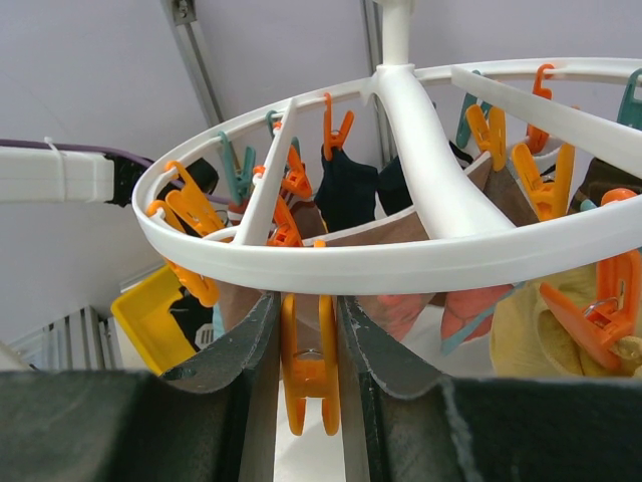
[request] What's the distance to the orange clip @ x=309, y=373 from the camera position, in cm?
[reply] ~13.5cm
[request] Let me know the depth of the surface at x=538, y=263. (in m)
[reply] ~0.113m
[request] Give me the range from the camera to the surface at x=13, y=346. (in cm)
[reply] ~72.3cm
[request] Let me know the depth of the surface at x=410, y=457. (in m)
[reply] ~0.052m
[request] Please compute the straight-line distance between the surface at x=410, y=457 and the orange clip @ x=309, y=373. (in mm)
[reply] ~85mm
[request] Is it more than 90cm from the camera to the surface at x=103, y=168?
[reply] No
